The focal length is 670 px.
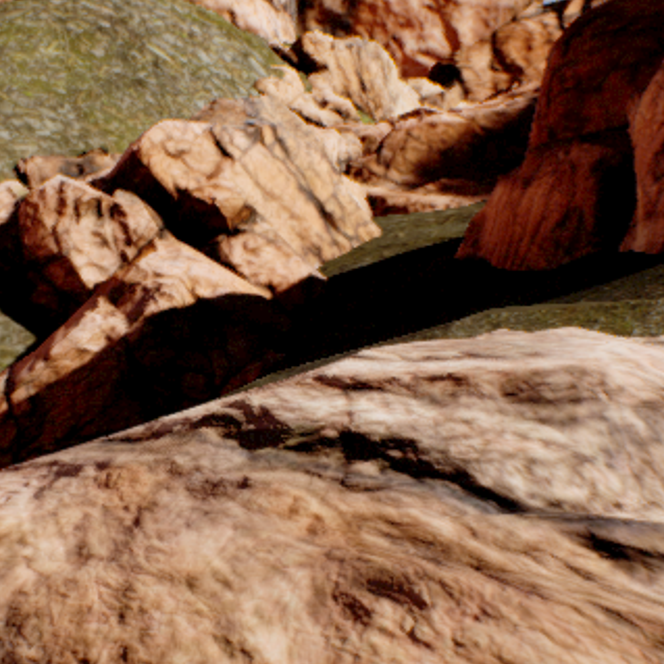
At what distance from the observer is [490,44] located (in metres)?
65.5

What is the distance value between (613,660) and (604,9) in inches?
689

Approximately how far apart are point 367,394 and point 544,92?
15841mm

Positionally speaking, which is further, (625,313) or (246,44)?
(246,44)

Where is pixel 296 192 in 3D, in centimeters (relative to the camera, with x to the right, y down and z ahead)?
(-170, -551, 2773)

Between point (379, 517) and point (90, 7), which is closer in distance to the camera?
point (379, 517)

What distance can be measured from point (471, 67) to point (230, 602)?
68.3m

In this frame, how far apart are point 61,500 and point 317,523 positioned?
1.16 meters

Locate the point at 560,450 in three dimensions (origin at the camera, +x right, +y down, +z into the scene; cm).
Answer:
(83, 47, 272)

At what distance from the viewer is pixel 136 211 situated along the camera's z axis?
24.0 meters

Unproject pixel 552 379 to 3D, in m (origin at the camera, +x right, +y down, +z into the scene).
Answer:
(0.87, 0.22, 2.98)

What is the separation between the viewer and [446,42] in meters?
65.6

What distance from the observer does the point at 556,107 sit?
54.6ft

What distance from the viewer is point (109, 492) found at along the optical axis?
8.93ft

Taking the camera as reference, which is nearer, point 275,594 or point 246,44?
point 275,594

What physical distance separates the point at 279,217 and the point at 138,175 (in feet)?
18.7

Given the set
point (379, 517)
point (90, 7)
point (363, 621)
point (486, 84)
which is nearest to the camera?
point (363, 621)

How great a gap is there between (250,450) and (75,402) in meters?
15.4

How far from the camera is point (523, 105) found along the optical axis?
1605 inches

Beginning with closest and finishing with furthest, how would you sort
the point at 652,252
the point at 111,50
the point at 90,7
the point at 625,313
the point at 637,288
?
the point at 625,313 → the point at 637,288 → the point at 652,252 → the point at 111,50 → the point at 90,7

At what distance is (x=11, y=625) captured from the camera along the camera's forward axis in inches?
64.1

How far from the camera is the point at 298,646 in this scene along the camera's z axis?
144cm

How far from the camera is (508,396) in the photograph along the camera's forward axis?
118 inches
